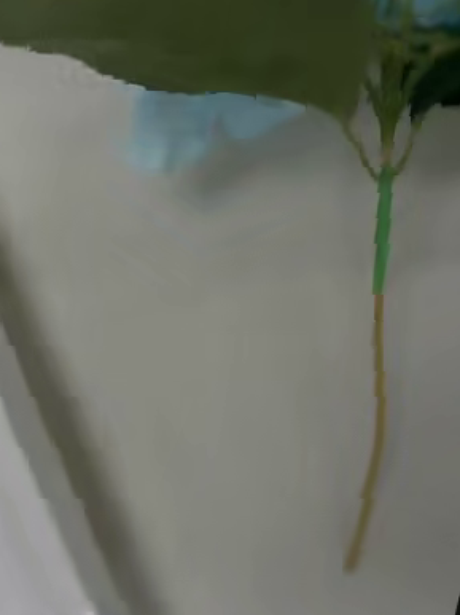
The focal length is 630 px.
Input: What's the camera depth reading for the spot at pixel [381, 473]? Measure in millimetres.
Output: 276
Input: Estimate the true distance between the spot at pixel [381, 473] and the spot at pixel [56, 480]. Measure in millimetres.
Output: 144
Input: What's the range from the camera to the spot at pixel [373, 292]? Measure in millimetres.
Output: 265
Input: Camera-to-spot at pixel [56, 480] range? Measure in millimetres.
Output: 280
